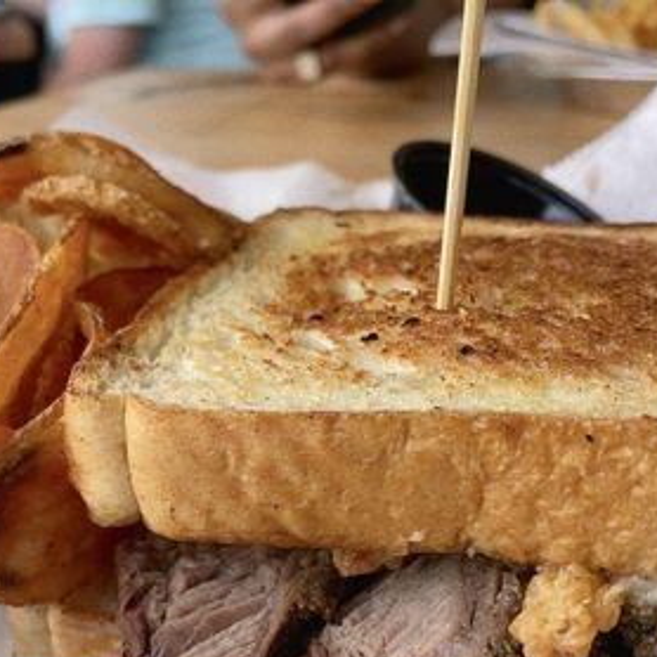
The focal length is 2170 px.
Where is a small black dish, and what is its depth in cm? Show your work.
Position in the image: (483, 187)
Endpoints: (393, 168), (599, 216)
Span in pixels = sqrt((599 - 393)^2 + (216 - 168)^2) = 212 px
Physical span ≈ 4.9 cm
Depth = focal length * physical span / span in pixels = 2170 * 4.9 / 212 = 50.2 cm
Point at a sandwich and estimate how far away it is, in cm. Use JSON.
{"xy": [483, 473], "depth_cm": 31.1}
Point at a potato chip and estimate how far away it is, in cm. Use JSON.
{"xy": [100, 171], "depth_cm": 38.4}
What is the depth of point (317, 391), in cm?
32.5
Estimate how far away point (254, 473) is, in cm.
31.3
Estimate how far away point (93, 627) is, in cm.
34.2
